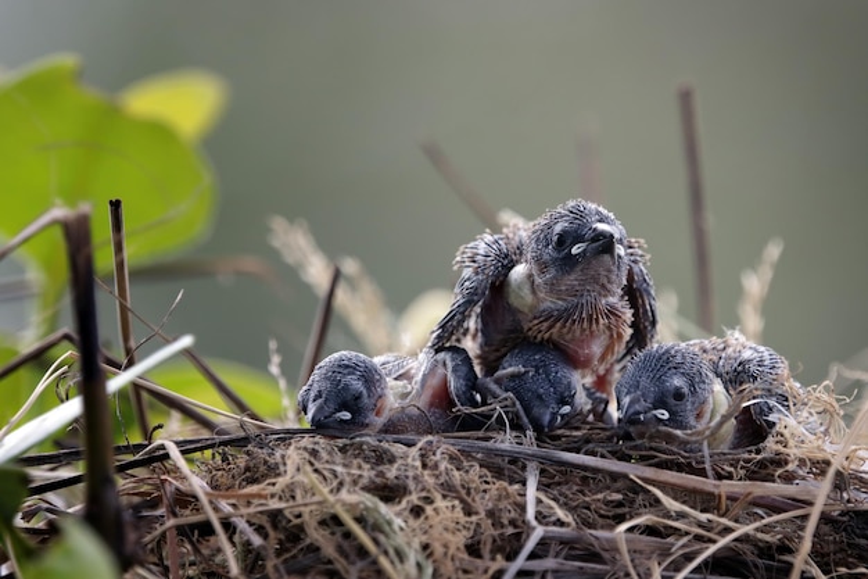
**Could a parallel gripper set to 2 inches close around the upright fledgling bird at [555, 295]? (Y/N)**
Y

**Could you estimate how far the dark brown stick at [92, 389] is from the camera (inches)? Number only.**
7.6

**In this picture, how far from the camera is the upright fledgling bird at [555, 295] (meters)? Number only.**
0.276

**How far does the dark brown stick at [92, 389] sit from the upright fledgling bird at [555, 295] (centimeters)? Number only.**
10.5

